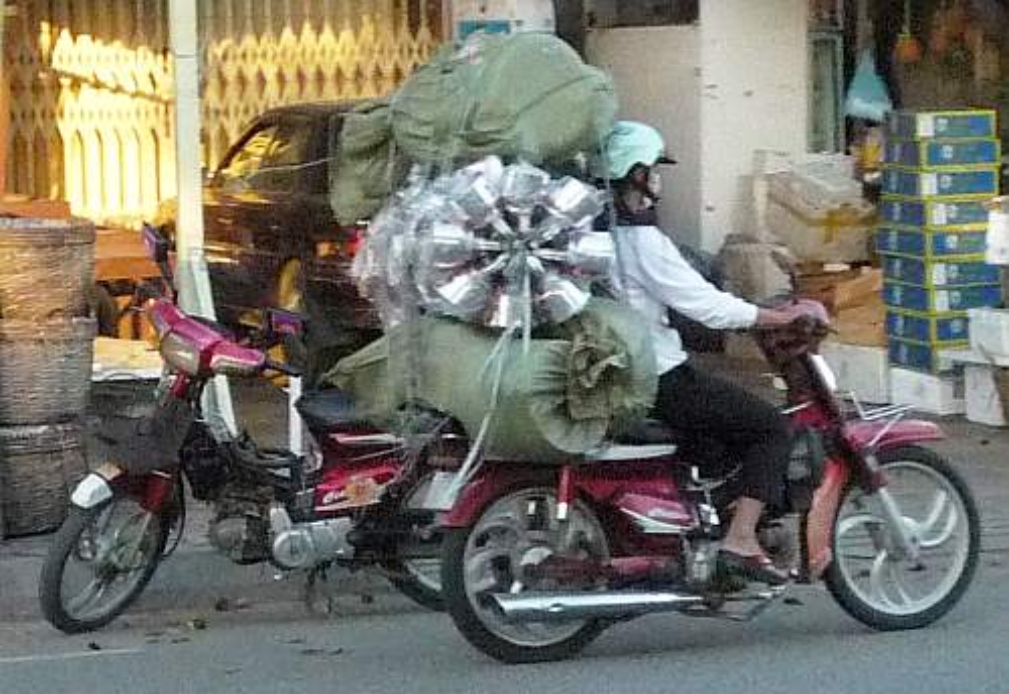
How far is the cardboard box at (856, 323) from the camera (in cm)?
1275.0
